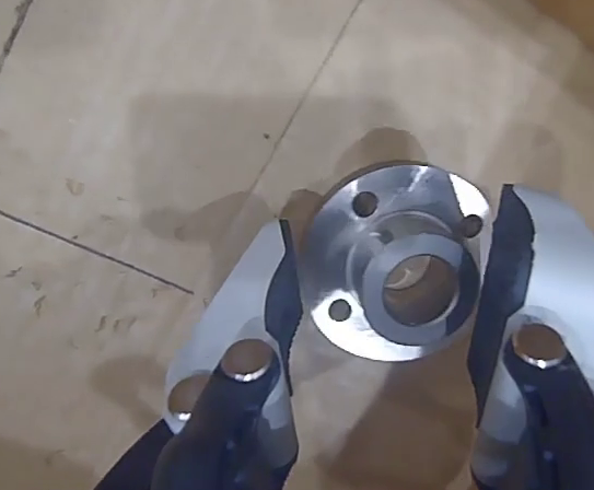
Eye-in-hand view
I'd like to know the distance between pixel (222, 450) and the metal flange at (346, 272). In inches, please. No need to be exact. About 3 inches.
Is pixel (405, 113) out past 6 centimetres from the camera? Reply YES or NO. YES.
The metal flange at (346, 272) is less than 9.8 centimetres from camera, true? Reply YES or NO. NO.
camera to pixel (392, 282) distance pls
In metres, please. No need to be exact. About 0.15 metres.
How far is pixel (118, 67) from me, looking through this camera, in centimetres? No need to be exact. About 13 centimetres.
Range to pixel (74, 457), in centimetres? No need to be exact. About 16 centimetres.
